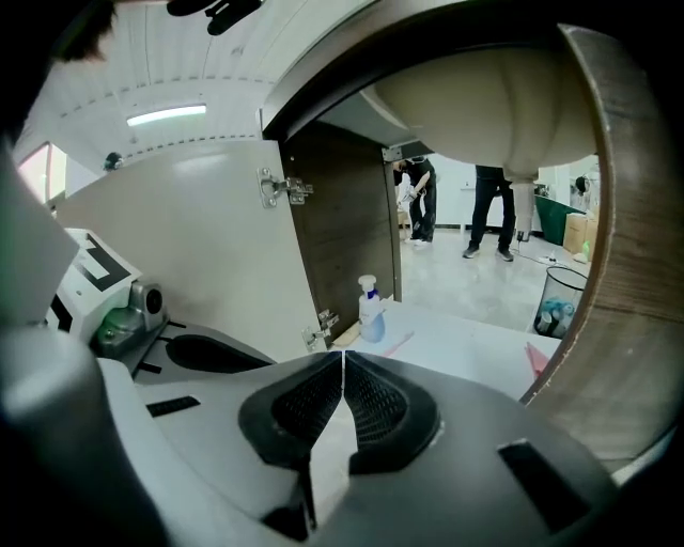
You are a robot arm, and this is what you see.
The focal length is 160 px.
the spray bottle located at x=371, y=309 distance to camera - 34.8 centimeters.
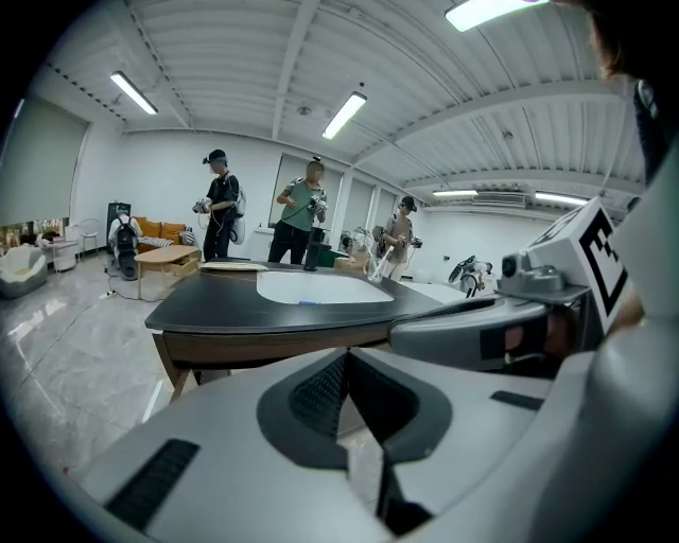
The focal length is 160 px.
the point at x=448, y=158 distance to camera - 244.0 centimeters.
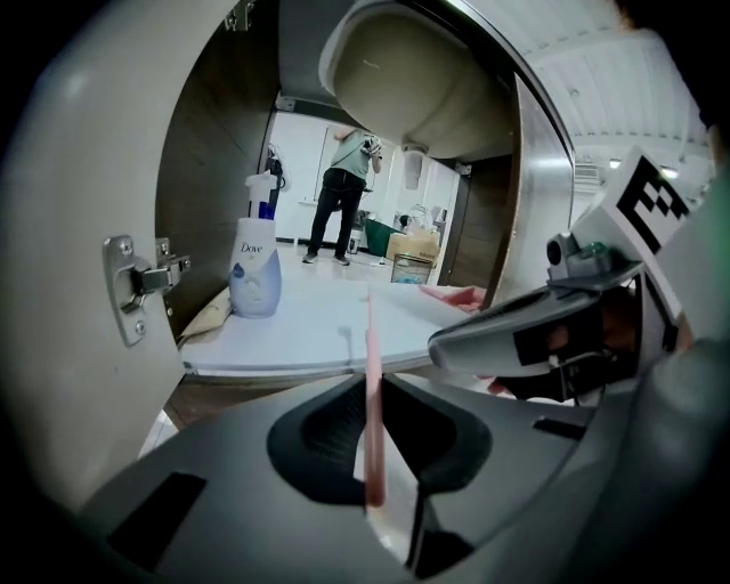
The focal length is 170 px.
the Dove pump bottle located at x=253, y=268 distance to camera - 17.7 centimeters.
